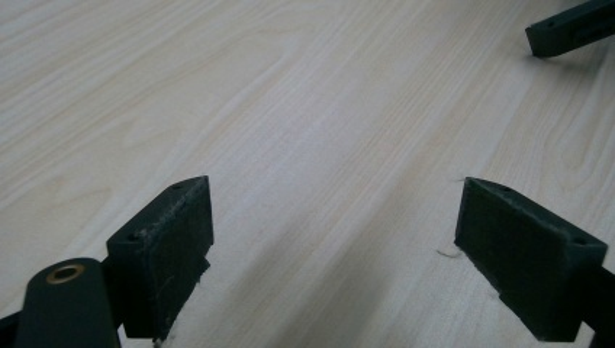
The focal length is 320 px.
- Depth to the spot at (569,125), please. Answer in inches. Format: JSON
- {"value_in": 6.8}
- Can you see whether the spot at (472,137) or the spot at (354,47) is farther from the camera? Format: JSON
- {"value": "spot at (354,47)"}
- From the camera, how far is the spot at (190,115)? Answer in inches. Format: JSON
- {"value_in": 6.4}
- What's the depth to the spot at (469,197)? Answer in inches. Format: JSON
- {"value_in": 3.5}
